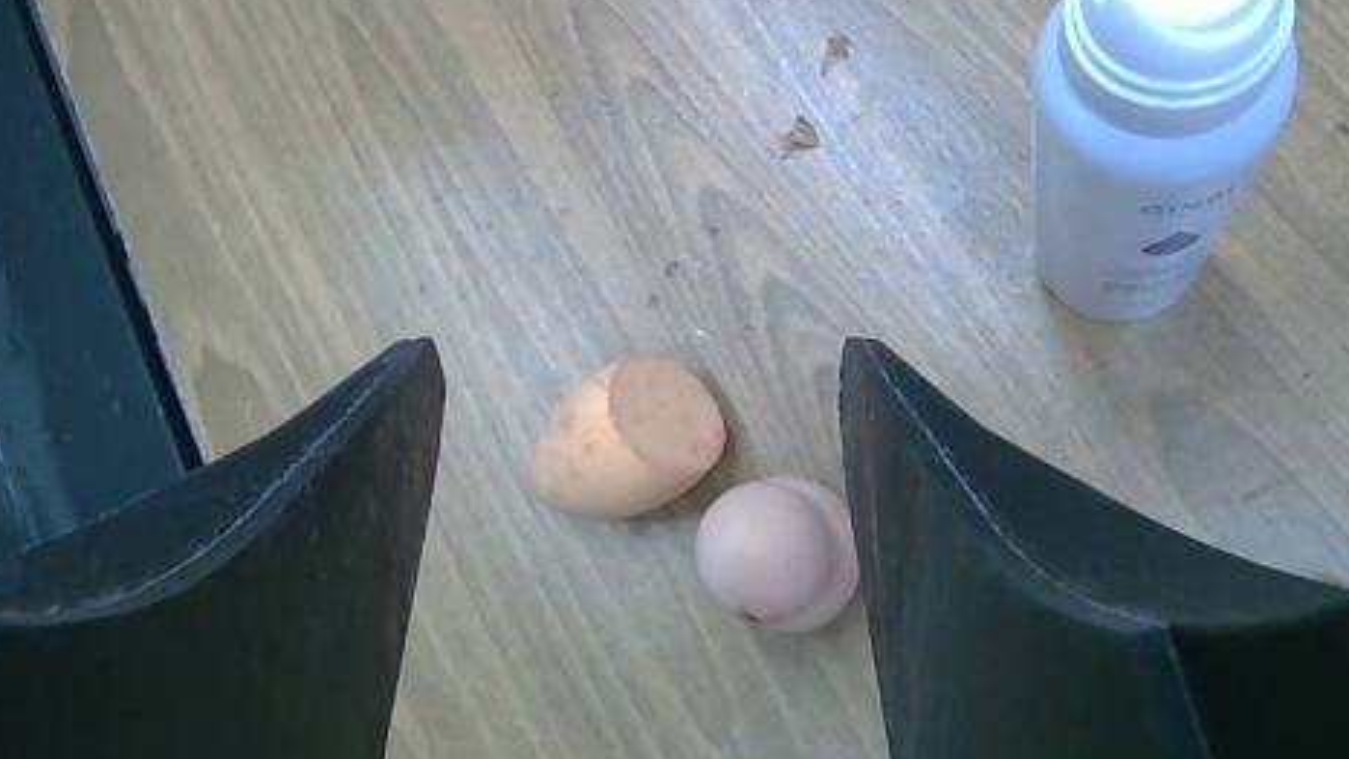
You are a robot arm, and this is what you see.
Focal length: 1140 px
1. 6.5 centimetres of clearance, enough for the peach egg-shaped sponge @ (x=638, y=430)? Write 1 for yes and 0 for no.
1
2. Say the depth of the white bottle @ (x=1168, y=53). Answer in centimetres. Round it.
17 centimetres.
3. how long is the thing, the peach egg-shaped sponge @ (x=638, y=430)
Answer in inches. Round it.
2 inches.
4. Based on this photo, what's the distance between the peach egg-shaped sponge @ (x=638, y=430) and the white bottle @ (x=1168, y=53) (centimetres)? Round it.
17 centimetres.
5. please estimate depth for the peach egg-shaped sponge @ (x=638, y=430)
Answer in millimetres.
293 millimetres.
